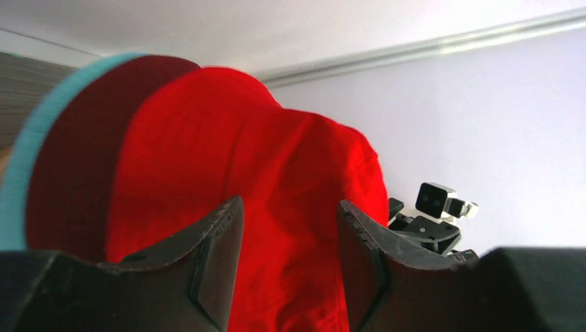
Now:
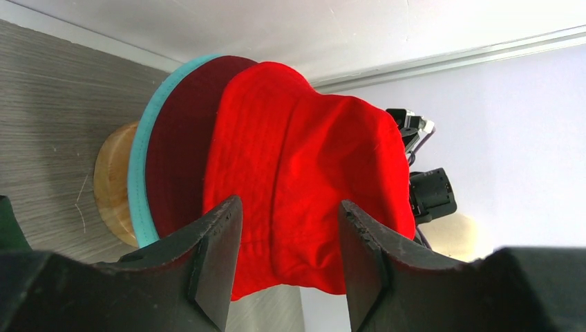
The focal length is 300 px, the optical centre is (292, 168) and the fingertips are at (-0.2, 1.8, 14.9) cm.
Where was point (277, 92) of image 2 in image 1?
[216, 108]
